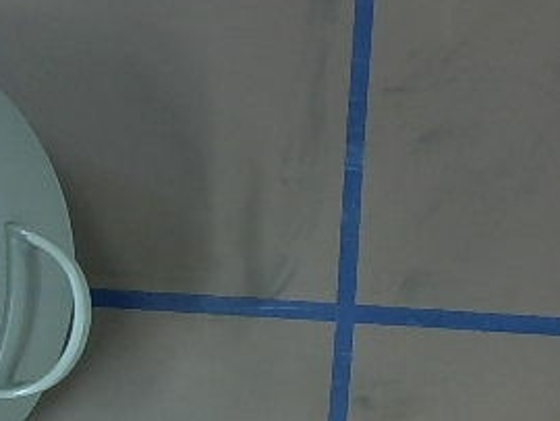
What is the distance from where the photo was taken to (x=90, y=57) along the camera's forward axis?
1.735ft

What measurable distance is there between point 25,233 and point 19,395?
7.3 centimetres

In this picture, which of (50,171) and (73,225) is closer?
(50,171)

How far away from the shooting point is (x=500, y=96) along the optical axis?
20.17 inches

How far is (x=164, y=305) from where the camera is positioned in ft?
1.693

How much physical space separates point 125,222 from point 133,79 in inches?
3.01

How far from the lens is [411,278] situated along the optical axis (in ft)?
1.667

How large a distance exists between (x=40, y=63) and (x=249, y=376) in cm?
20.2

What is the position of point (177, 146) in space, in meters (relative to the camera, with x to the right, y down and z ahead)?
(-0.055, -0.034, 0.522)

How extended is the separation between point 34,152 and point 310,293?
0.515ft

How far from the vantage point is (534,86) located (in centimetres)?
51.1

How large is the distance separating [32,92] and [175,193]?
9.4cm

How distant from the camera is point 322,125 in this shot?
1.698ft

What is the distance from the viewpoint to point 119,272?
1.704 feet

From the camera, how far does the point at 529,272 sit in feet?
1.654

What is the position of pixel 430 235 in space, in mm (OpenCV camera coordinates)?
(80, 13, 509)

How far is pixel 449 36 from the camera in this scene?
0.516 metres

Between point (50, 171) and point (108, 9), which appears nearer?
point (50, 171)

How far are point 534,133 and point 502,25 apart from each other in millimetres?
59

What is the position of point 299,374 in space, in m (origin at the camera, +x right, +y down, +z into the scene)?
(0.010, 0.088, 0.508)
